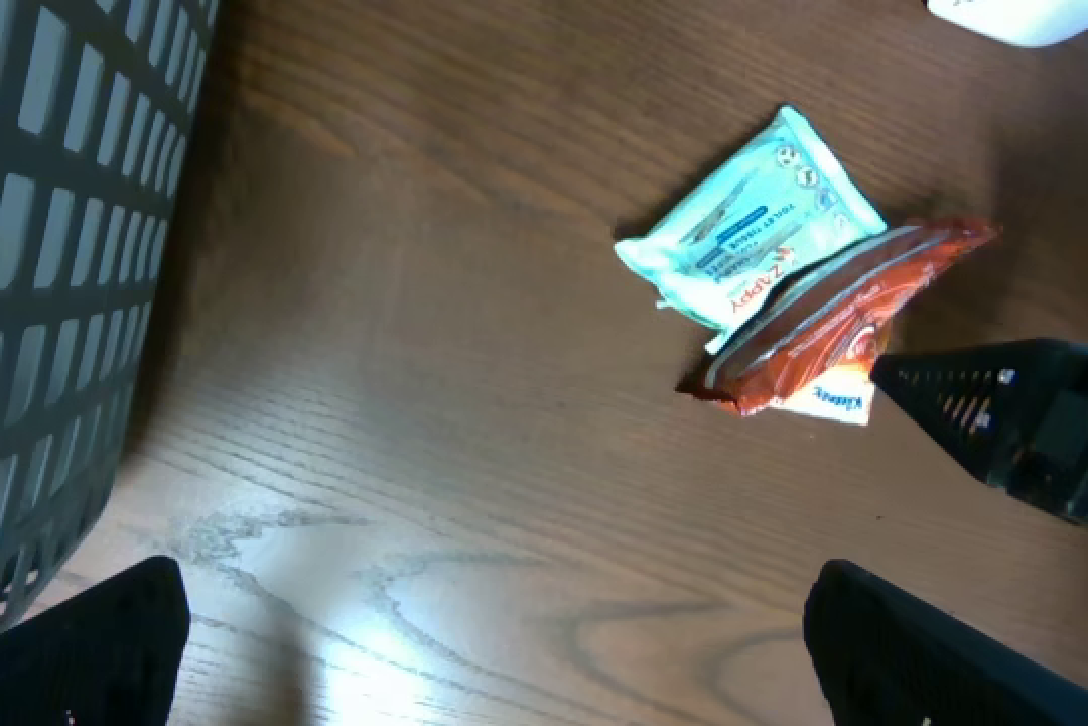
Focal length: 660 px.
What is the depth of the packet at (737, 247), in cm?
36.9
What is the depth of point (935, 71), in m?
0.38
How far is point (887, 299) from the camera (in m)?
0.34
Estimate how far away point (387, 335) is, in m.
0.34
